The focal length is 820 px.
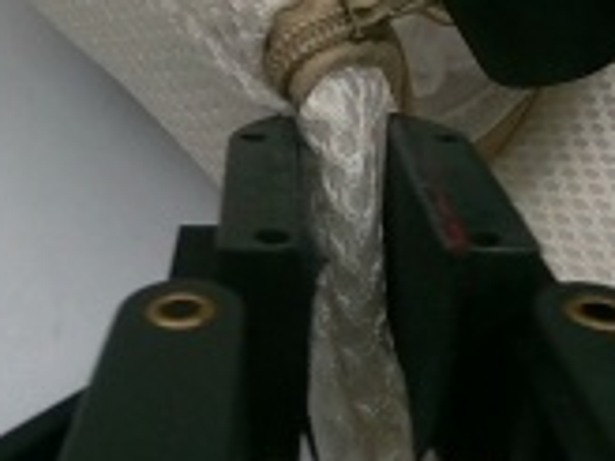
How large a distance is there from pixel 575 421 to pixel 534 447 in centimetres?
1.0

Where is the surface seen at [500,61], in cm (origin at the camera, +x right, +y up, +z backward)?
(2.0, 1.8, -8.6)

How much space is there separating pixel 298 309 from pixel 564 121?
0.11 m

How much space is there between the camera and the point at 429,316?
78mm

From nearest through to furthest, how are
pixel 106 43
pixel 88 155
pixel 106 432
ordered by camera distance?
pixel 106 432, pixel 106 43, pixel 88 155

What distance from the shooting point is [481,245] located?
0.07 metres

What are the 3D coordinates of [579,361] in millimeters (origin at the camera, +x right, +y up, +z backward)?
(20, -10, -63)

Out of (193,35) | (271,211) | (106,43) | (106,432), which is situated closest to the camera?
(106,432)

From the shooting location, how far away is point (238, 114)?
4.44 inches

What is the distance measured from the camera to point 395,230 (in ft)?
0.29

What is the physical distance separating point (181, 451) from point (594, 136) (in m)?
0.13

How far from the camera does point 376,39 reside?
0.10 m

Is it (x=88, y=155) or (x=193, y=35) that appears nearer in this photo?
(x=193, y=35)

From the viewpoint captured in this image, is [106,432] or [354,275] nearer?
[106,432]

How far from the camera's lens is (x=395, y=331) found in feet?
0.29

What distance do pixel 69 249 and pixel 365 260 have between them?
83 mm

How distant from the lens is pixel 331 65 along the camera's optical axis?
9.7cm

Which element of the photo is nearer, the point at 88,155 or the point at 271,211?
the point at 271,211

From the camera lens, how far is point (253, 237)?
7.6 cm

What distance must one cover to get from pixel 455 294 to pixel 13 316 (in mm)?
101

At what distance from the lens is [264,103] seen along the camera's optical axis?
0.341 ft

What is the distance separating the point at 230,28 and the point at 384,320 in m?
0.04

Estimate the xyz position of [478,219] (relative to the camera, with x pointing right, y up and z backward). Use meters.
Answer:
(0.016, 0.001, -0.077)
